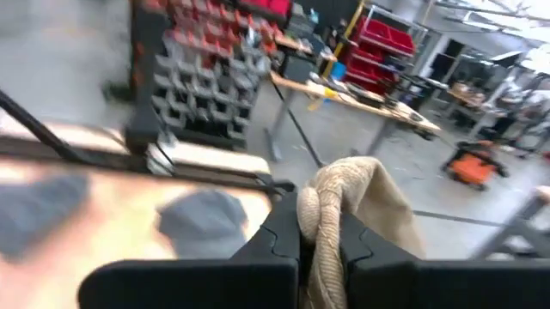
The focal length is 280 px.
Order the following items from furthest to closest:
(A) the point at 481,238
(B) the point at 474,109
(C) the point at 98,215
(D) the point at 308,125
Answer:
(B) the point at 474,109 → (D) the point at 308,125 → (A) the point at 481,238 → (C) the point at 98,215

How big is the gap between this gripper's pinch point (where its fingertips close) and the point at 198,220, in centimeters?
53.6

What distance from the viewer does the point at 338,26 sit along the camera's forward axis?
4752 millimetres

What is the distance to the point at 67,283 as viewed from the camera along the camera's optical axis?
0.455 metres

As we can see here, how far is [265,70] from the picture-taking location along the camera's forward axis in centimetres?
227.2

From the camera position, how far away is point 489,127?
5.539 meters

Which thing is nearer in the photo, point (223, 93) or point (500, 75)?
point (223, 93)

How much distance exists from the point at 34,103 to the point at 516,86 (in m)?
7.181

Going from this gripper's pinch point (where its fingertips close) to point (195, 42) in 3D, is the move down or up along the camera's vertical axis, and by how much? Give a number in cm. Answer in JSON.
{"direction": "up", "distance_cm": 89.0}

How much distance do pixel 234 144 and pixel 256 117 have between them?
3.212 ft

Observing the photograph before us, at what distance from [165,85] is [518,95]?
6.303m

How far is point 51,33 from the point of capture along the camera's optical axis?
3.373m

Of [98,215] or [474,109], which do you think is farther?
[474,109]

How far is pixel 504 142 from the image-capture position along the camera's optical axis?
5533mm

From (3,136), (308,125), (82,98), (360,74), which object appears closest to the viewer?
(3,136)

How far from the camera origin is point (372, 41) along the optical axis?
4.865 m

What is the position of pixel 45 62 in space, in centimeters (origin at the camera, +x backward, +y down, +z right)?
(-272.0, -93.2, -227.9)

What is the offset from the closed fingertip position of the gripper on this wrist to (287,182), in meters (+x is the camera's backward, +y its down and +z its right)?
(-0.729, 0.060, 0.023)

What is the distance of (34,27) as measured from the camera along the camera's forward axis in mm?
3327

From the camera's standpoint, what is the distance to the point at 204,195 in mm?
655

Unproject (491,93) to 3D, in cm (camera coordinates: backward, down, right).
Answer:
(-538.8, -122.3, 423.3)

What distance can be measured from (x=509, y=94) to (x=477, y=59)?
91.8cm

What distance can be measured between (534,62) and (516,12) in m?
0.979

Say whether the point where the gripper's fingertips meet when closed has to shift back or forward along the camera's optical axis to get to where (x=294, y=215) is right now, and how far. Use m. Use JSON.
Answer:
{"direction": "back", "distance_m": 0.026}

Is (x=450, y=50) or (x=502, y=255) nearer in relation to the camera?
(x=502, y=255)

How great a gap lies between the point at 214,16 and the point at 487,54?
5528 millimetres

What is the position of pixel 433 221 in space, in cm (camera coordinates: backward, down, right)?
(-276.1, 65.8, 157.6)
